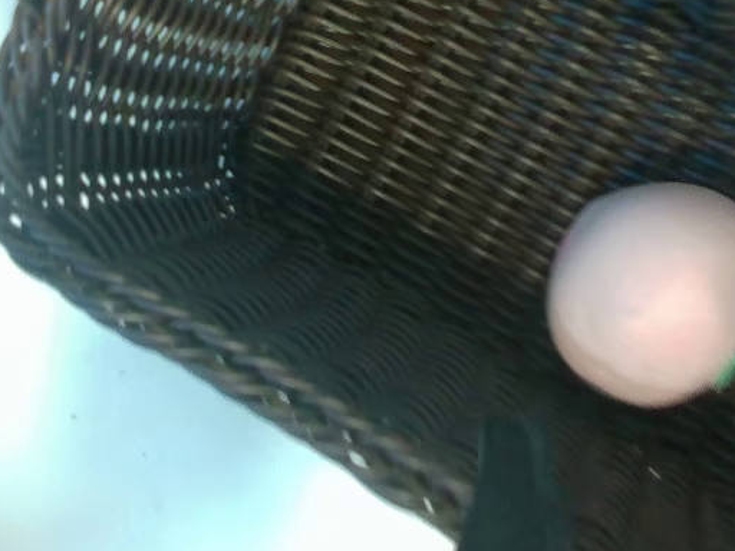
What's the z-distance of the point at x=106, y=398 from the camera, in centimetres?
34.4 centimetres
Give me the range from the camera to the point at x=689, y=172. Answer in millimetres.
245 millimetres
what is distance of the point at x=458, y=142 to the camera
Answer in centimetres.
26.8 centimetres
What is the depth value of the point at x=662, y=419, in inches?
9.6 inches
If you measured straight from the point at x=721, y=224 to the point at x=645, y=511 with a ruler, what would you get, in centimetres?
7.9 centimetres
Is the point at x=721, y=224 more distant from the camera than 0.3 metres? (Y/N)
N
